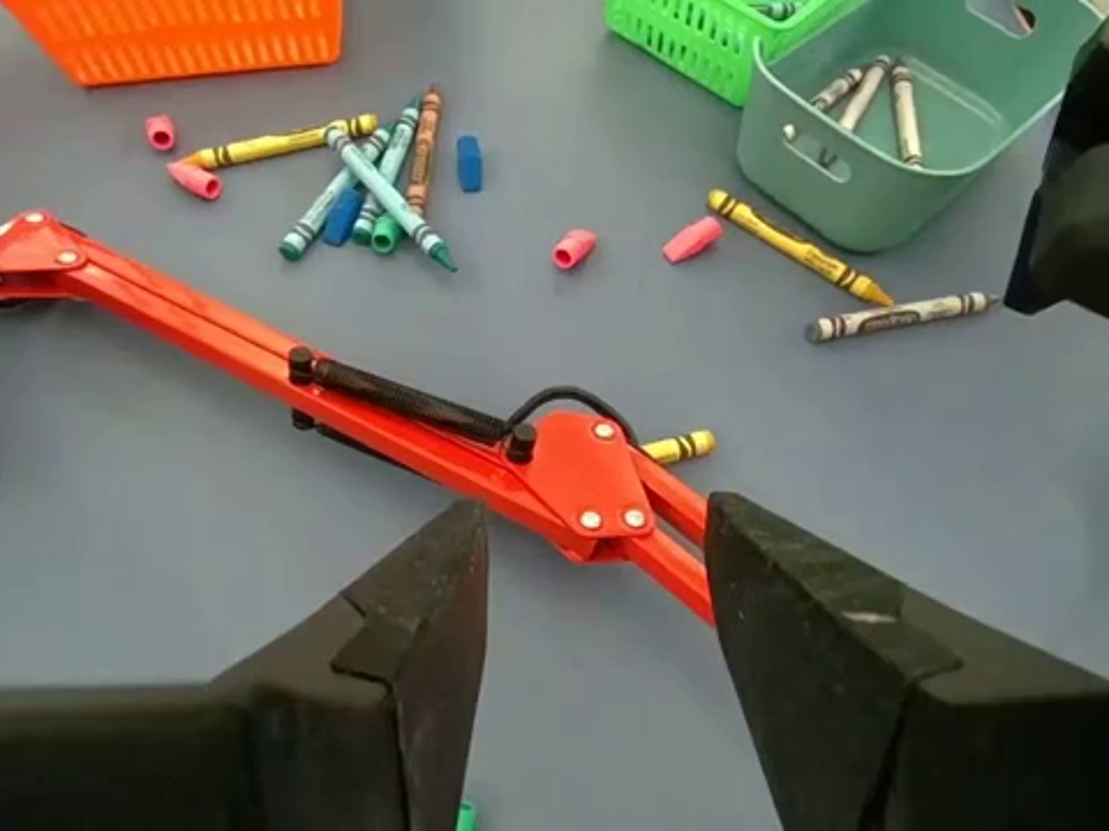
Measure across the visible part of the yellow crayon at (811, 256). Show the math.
Real span ≈ 9.0 cm
Endpoints: (708, 196), (891, 303)
Span in the image = √((891 − 708)² + (303 − 196)²) = 212 px
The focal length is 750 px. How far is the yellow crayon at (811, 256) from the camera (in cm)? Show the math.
Distance = focal length × real span ÷ span in the image = 750 × 9.0 ÷ 212 = 31.8 cm
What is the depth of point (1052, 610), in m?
0.258
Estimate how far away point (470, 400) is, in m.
0.286
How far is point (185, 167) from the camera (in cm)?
32.3
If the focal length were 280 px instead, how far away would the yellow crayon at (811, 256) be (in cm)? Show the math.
Distance = focal length × real span ÷ span in the image = 280 × 9.0 ÷ 212 = 11.9 cm
